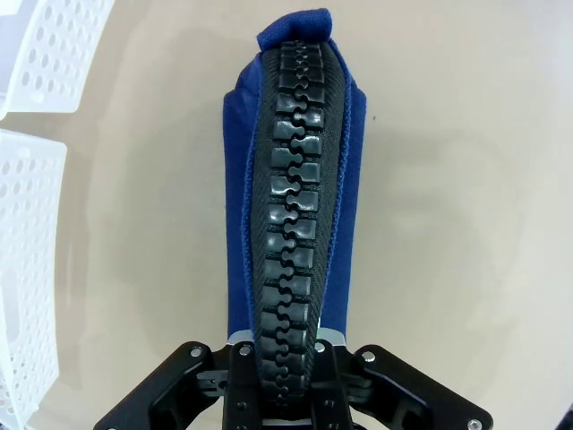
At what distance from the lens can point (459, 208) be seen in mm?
182

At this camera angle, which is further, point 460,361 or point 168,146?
point 460,361

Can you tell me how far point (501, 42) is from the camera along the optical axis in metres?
0.162

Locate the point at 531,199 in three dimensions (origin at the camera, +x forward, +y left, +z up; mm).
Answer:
(180, -169, 16)

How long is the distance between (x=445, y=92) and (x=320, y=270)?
15.5 centimetres

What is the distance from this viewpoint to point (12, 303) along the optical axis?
137 mm

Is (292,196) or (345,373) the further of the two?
(345,373)

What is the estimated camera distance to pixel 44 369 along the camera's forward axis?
180 mm

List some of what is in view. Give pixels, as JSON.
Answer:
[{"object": "pouch", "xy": [340, 179]}]

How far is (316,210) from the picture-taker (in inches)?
2.95

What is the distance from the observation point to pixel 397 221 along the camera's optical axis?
18.4cm

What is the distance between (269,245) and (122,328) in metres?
0.178

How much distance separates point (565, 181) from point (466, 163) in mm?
97

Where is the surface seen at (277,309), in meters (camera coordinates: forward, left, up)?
(0.078, 0.002, -0.022)

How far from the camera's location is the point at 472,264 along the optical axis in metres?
0.188

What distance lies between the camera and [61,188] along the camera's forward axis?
0.181m

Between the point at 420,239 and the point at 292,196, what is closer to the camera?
the point at 292,196

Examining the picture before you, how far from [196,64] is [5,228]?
14.1cm
